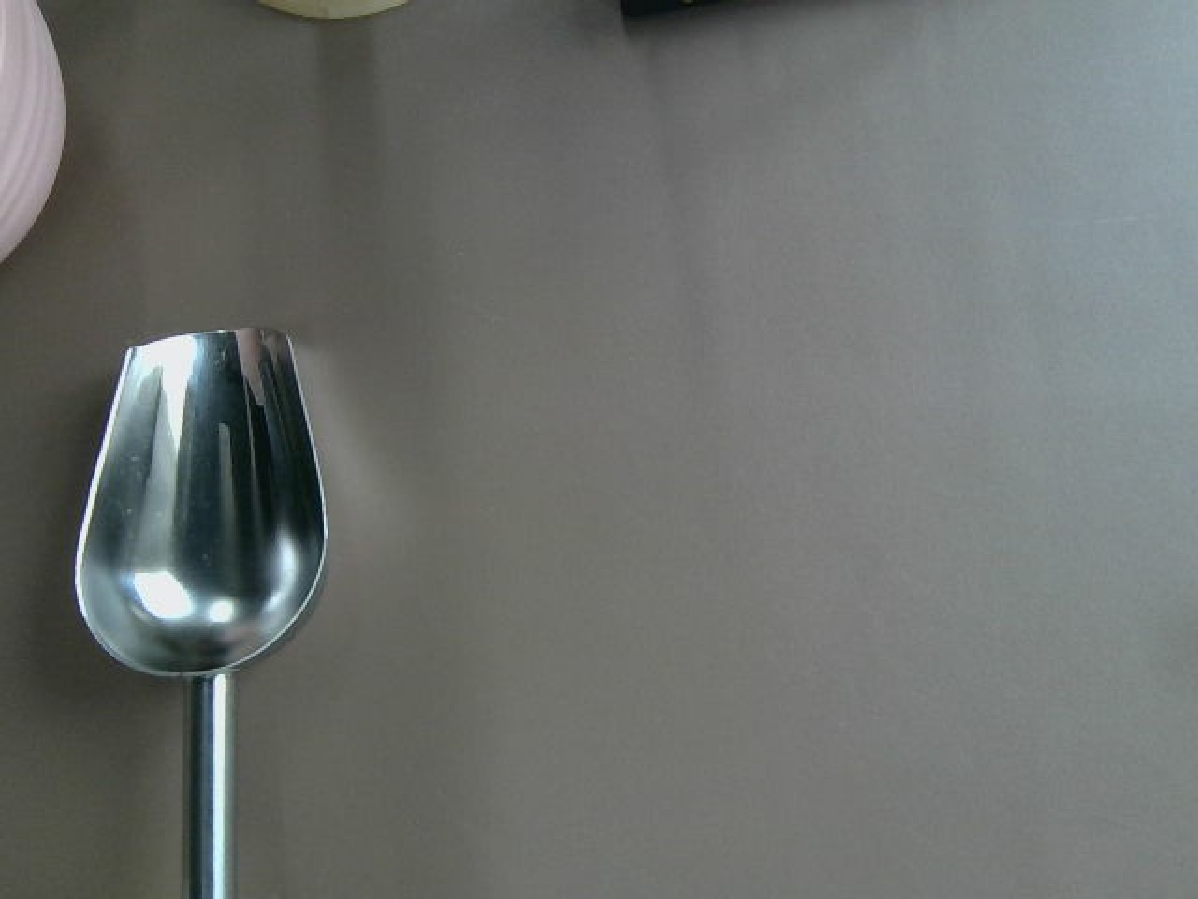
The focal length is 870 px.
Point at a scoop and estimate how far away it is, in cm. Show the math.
Pixel: (206, 525)
Opposite edges: (76, 580), (294, 627)
Size in the image = √((294 − 76)² + (627 − 580)²) = 223 px
True size ≈ 8.6 cm
Distance = focal length × true size ÷ size in the image = 870 × 8.6 ÷ 223 = 33.6 cm
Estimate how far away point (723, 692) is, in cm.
36.9
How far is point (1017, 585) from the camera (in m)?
0.373
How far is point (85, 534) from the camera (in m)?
0.344
